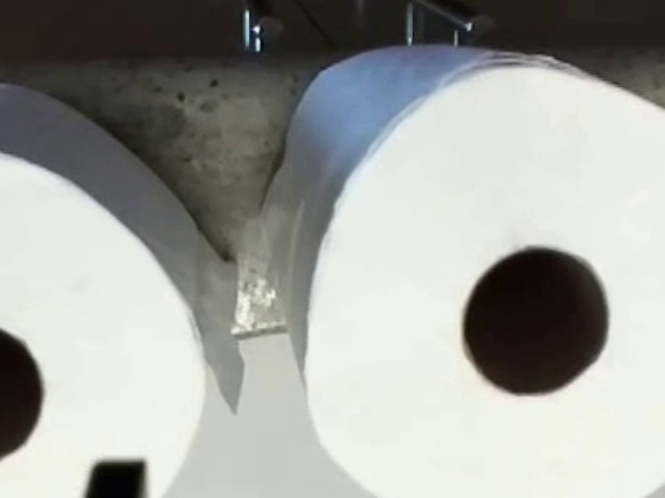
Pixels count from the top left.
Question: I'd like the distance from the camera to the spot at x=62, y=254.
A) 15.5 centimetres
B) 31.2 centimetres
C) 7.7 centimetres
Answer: B

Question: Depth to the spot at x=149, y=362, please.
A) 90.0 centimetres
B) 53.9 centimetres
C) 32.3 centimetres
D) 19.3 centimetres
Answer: C

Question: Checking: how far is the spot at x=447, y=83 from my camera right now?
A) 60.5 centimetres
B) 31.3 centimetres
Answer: B

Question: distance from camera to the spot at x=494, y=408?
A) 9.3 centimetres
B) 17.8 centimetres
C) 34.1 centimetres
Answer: C

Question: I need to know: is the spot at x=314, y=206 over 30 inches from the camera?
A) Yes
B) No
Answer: B

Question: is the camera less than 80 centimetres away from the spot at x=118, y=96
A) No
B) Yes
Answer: B

